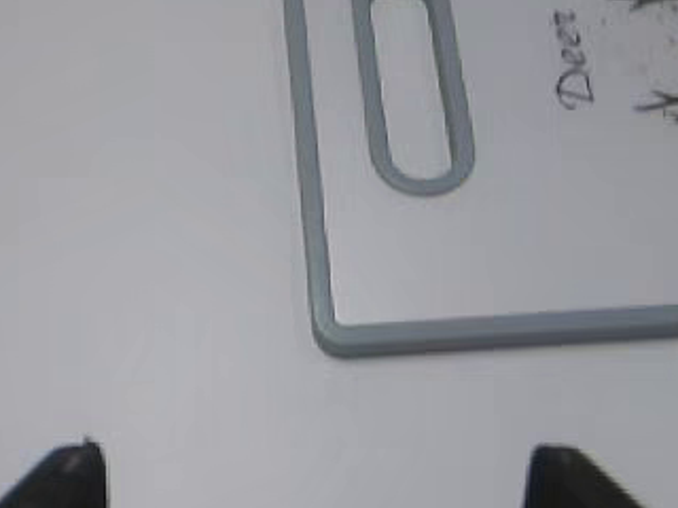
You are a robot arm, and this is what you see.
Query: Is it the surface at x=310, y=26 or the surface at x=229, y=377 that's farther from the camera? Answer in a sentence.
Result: In terms of distance to the camera, between the surface at x=310, y=26 and the surface at x=229, y=377 the larger belongs to the surface at x=310, y=26.
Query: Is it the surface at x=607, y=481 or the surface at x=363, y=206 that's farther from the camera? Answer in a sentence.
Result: In terms of distance to the camera, between the surface at x=607, y=481 and the surface at x=363, y=206 the larger belongs to the surface at x=363, y=206.
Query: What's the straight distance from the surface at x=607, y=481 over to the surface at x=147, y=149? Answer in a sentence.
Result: The surface at x=607, y=481 and the surface at x=147, y=149 sit about 31.6 cm from each other.
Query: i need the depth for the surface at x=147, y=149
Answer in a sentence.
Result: From the look of it, the surface at x=147, y=149 is 40.1 cm from the camera.
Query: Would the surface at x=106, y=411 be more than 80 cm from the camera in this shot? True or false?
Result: False.
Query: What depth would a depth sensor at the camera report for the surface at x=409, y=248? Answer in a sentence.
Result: The surface at x=409, y=248 sits 38.0 cm from the camera.
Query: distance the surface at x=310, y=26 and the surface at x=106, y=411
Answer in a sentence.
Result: The estimated distance from the surface at x=106, y=411 to the surface at x=310, y=26 is 17.7 cm.
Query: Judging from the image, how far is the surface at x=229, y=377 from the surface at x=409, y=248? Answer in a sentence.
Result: The vector from the surface at x=229, y=377 to the surface at x=409, y=248 has a length of 8.0 cm.
